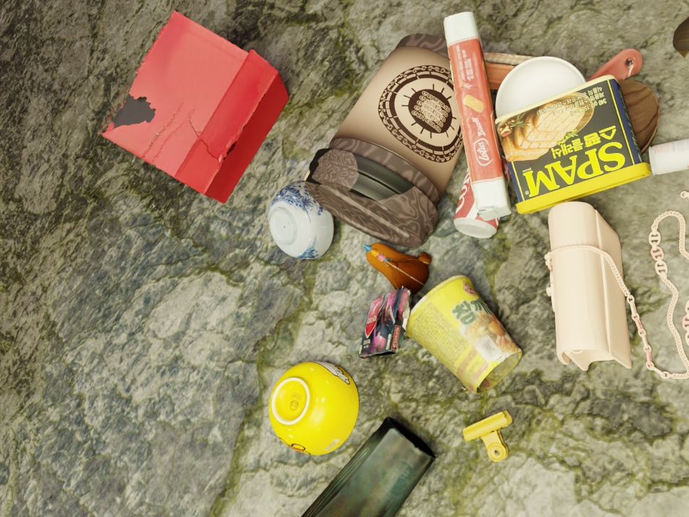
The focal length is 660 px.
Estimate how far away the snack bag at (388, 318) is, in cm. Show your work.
Opposite edges: (395, 289), (379, 355)
Physical span ~ 8.1 cm
Span in pixels = sqrt((395 - 379)**2 + (355 - 289)**2) = 68 px
Distance from the camera = focal length * physical span / span in pixels = 660 * 8.1 / 68 = 78.6 cm
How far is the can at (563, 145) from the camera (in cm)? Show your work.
Opposite edges: (508, 168), (632, 123)
Physical span ~ 13.9 cm
Span in pixels = sqrt((632 - 508)**2 + (168 - 123)**2) = 132 px
Distance from the camera = focal length * physical span / span in pixels = 660 * 13.9 / 132 = 69.5 cm
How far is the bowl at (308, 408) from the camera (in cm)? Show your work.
Opposite edges: (315, 361), (315, 455)
Physical span ~ 11.7 cm
Span in pixels = 455 - 361 = 94 px
Distance from the camera = focal length * physical span / span in pixels = 660 * 11.7 / 94 = 82.1 cm
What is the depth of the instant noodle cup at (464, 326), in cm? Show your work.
Opposite edges: (426, 294), (507, 375)
Physical span ~ 12.8 cm
Span in pixels = sqrt((507 - 426)**2 + (375 - 294)**2) = 115 px
Distance from the camera = focal length * physical span / span in pixels = 660 * 12.8 / 115 = 73.5 cm
